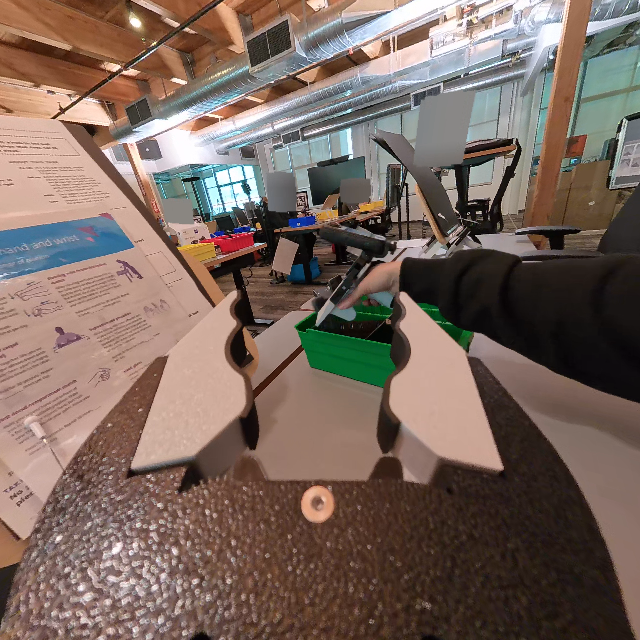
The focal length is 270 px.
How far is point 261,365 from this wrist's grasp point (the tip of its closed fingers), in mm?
502

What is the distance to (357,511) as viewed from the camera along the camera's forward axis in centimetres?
4.9

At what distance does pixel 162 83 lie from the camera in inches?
175.13

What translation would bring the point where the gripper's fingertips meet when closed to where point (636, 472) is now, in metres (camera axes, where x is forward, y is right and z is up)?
(0.143, 0.349, -0.183)

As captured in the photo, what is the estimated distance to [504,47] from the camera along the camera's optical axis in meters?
4.255

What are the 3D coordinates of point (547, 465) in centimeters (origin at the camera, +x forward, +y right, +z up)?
(6.0, 5.1, -3.3)

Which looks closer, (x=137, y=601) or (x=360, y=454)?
(x=137, y=601)

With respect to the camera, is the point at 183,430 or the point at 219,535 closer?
the point at 219,535

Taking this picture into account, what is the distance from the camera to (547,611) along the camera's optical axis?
3.9cm

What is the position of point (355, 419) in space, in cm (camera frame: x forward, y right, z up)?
(42.7, 5.6, -15.9)

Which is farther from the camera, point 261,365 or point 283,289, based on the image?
point 283,289

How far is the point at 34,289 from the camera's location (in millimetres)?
285

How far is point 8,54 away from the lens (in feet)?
11.403

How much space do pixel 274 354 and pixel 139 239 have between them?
36.8 cm

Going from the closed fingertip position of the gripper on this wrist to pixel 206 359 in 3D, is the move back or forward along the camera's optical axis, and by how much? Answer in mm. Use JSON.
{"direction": "back", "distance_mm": 64}

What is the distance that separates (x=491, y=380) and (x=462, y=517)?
46mm

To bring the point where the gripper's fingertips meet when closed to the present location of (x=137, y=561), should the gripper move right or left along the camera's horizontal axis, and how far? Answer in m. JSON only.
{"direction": "left", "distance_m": 0.029}

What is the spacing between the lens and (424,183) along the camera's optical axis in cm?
98.3

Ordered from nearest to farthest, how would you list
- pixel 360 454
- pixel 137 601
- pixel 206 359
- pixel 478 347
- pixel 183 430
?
pixel 137 601
pixel 183 430
pixel 206 359
pixel 360 454
pixel 478 347

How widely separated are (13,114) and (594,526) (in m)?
7.544

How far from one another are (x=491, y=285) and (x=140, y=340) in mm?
444

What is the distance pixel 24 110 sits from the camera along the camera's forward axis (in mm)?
4475

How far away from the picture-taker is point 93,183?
1.231 ft

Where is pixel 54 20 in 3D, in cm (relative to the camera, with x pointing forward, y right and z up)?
(296.1, -292.5, 329.9)

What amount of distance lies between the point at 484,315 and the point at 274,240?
3.843 metres

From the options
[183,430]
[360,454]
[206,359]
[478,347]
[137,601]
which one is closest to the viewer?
[137,601]

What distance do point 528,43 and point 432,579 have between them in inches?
263.93
